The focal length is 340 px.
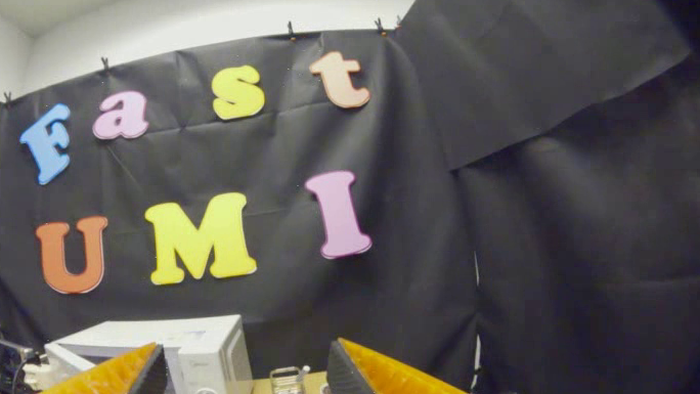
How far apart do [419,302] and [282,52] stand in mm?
1209

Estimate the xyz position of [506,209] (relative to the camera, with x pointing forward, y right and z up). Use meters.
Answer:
(0.968, 0.511, -0.034)

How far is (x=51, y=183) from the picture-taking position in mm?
885

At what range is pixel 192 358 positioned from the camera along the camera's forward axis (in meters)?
0.488

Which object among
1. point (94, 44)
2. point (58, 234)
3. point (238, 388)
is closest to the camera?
point (238, 388)

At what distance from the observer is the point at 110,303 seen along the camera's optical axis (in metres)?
0.857

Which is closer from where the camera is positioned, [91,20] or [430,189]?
[430,189]

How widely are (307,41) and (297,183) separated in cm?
73.0

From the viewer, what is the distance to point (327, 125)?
3.912 feet

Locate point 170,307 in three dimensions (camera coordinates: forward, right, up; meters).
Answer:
(0.917, -0.571, -0.422)

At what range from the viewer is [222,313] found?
0.957 metres

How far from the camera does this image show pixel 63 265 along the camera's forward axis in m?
0.828

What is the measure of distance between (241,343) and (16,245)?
1.015m

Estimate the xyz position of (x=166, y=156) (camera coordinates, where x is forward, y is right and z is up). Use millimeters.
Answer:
(1049, -647, 178)

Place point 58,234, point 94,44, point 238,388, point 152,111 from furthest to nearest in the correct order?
point 94,44 > point 152,111 > point 58,234 > point 238,388

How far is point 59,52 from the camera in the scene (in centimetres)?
133.7

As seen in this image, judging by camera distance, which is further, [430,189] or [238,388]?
[430,189]

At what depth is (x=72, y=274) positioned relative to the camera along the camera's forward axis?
831 mm

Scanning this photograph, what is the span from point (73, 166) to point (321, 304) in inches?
43.70

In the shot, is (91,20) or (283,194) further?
(91,20)

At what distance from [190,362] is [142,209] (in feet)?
2.410

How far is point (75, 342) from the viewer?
1.517 ft

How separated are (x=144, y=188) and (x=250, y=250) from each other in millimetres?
459
